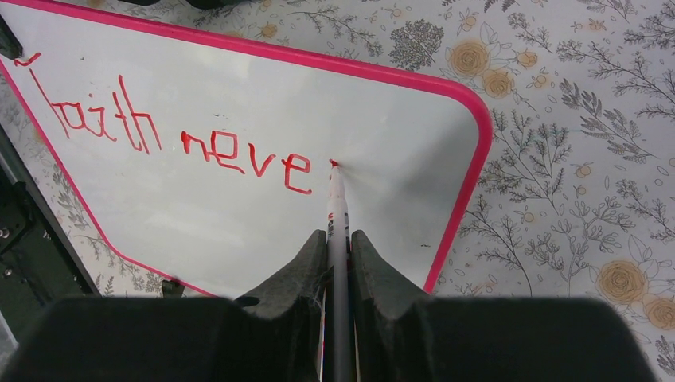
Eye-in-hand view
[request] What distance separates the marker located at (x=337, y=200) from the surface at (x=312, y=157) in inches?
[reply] 1.8
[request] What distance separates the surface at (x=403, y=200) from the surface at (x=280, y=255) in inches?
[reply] 4.8
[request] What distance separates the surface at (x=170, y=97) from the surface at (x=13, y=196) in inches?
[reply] 17.9
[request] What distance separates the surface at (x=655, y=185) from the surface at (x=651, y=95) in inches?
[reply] 3.4
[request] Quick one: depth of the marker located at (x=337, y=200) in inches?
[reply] 6.4
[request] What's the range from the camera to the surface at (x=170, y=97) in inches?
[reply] 8.3
